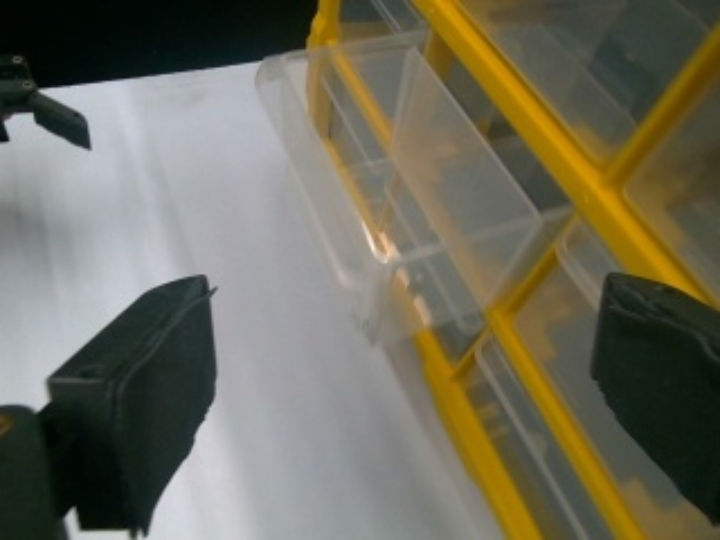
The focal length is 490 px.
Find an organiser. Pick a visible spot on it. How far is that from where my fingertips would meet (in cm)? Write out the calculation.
Where the fingertips would meet: pixel (397, 298), depth ~ 11.2 cm
Organiser: pixel (430, 223), depth ~ 28.5 cm
Ahead = object depth - fingertip depth = 28.5 - 11.2 = 17.3 cm
Right of the fingertips ~ 3.3 cm
Down from the fingertips ~ -3.3 cm
Total distance = sqrt(ahead**2 + right**2 + down**2) = sqrt(17.3**2 + 3.3**2 + (-3.3)**2) = 17.9 cm
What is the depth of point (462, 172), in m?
0.23
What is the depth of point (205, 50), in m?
0.58
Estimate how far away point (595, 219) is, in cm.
17.3
